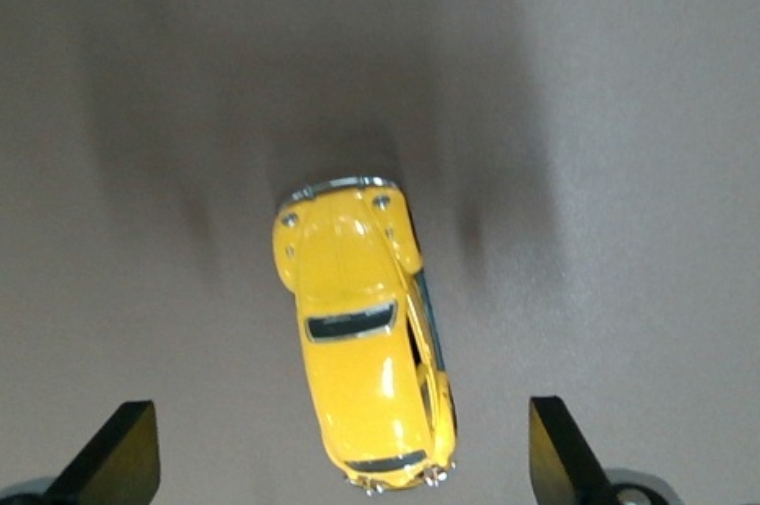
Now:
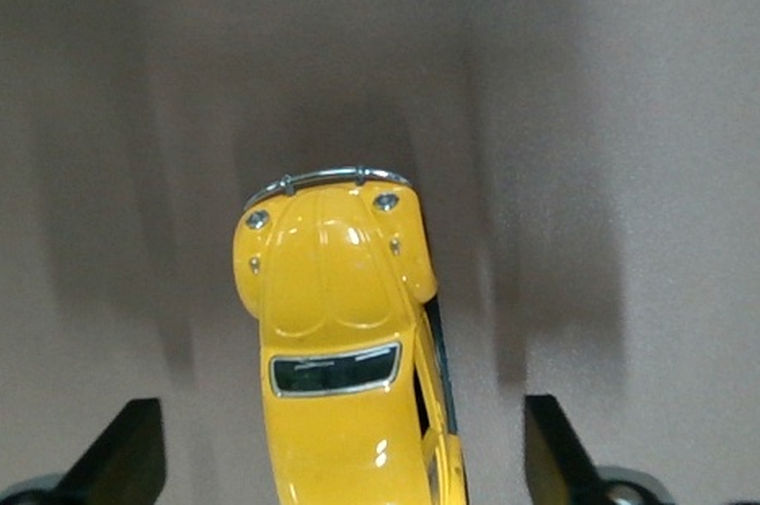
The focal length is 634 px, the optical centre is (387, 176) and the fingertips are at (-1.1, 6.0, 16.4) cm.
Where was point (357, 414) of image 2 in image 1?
[368, 353]
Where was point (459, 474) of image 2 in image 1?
[445, 397]
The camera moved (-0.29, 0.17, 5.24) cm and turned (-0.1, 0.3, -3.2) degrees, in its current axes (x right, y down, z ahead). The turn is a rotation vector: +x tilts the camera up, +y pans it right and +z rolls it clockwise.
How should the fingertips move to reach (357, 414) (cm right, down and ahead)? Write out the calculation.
Same point in image 1: (368, 353)
Lens distortion: small
With the camera's turn undone = (368, 353) rotated by (0.1, -0.3, 3.2) degrees = (355, 350)
Disparity in y = 350 - 414 = -64 px
Pixels from centre = 350 - 176 = 174 px
Depth = (focal length × move down - pixels from centre × move ahead) / disparity = (634 × 0.17 - 174 × 5.24) / (-64) = (107.78 - 911.76) / (-64) = -803.98 / (-64) = 12.6 cm
Right of the camera = (x - centre x) × depth / focal length = (357 - 387) × 12.6 / 634 = -0.6 cm
Down from the camera = (y - centre y) × depth / focal length = (414 - 176) × 12.6 / 634 = 4.7 cm
From the fingertips = (right, down, depth) - fingertips = (-0.6, 4.7, 12.6) - (-1.1, 6.0, 16.4) = (0.5, -1.3, -3.8) cm
Between the fingers? maybe
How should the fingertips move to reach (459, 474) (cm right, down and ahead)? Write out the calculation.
Same point in image 1: (445, 397)
Lens distortion: small
With the camera's turn undone = (445, 397) rotated by (0.1, -0.3, 3.2) degrees = (429, 398)
Disparity in y = 398 - 474 = -76 px
Pixels from centre = 398 - 176 = 222 px
Depth = (focal length × move down - pixels from centre × move ahead) / disparity = (634 × 0.17 - 222 × 5.24) / (-76) = (107.78 - 1163.28) / (-76) = -1055.5 / (-76) = 13.9 cm
Right of the camera = (x - centre x) × depth / focal length = (459 - 387) × 13.9 / 634 = 1.6 cm
Down from the camera = (y - centre y) × depth / focal length = (474 - 176) × 13.9 / 634 = 6.5 cm
From the fingertips = (right, down, depth) - fingertips = (1.6, 6.5, 13.9) - (-1.1, 6.0, 16.4) = (2.7, 0.5, -2.5) cm
Between the fingers? maybe
